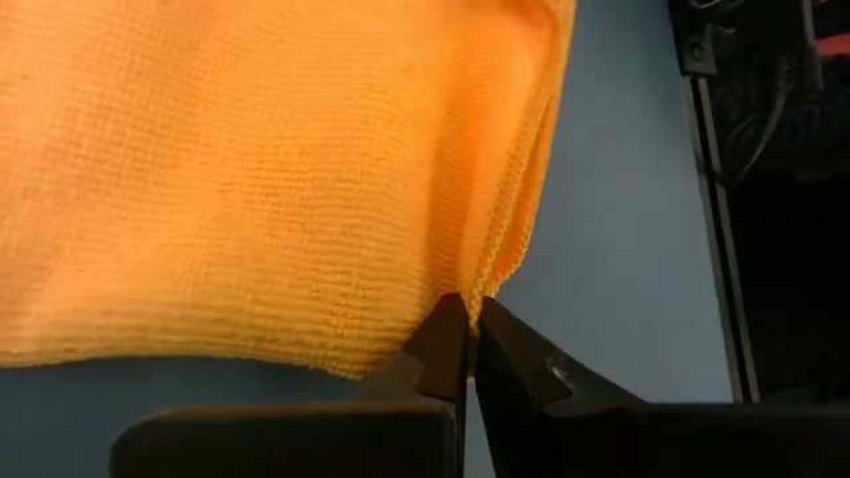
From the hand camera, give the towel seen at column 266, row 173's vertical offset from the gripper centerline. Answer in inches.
up by 1.4 inches
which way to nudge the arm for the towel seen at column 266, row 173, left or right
left
